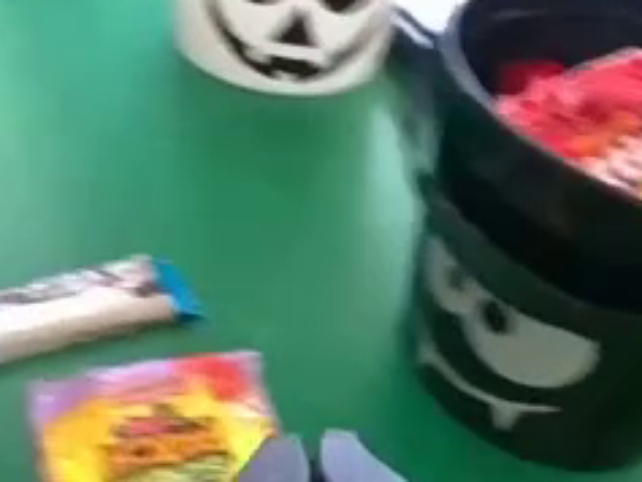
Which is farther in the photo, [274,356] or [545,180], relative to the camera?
[274,356]

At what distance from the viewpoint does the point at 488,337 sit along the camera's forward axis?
0.897ft

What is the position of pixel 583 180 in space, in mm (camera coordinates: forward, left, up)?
(222, -63, 14)

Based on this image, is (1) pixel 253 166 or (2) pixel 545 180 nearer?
(2) pixel 545 180

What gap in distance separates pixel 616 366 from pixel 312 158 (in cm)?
19.2

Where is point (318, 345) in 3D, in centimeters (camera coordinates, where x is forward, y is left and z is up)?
(32.2, 0.2, -3.9)

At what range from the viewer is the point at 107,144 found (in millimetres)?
390

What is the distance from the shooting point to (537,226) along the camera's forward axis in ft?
0.791

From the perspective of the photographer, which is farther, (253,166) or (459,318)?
(253,166)

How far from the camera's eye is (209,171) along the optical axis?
0.389 meters

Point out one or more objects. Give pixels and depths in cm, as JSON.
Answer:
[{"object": "bar", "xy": [60, 312], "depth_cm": 29.6}, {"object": "yellow-and-pink packet", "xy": [142, 453], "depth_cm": 25.6}]

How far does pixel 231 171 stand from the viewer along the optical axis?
0.392 m

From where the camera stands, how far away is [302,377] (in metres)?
0.307

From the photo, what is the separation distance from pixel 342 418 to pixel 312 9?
0.663 feet

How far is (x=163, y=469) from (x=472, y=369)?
10.4cm

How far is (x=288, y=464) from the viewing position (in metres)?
0.091

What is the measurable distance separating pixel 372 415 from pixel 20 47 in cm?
26.9

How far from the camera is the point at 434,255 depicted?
11.22 inches
